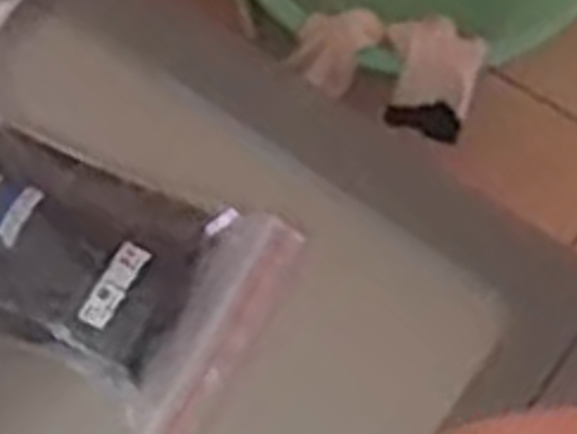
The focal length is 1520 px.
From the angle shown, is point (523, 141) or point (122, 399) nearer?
point (122, 399)

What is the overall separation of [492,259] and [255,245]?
3.70 inches

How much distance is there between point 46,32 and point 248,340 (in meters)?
0.158

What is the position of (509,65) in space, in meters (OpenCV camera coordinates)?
(0.207, -0.142, 1.459)

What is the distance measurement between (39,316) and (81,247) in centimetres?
3.1

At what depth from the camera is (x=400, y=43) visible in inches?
54.26

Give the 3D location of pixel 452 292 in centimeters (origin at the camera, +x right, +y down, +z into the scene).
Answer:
(6.4, 3.0, 59.7)

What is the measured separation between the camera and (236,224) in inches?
23.28

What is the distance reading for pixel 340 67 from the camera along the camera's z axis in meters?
1.367

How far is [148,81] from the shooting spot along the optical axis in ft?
2.057

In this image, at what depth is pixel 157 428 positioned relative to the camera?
569mm

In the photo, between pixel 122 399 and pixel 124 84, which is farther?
pixel 124 84

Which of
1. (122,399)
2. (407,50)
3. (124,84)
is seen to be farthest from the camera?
(407,50)

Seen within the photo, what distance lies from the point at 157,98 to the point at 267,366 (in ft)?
0.404

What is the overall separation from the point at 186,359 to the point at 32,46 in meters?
0.151

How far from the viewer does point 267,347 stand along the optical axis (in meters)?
0.580

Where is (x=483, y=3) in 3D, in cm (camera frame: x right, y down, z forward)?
(18.9, -20.7, 151.1)

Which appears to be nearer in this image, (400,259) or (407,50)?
(400,259)

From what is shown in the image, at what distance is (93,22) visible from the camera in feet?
2.083

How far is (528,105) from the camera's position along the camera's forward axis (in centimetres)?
145.1

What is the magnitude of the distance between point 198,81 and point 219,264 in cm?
8.7

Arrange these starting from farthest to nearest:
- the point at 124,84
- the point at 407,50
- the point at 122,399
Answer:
the point at 407,50 → the point at 124,84 → the point at 122,399

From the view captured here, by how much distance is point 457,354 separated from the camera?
59.1cm
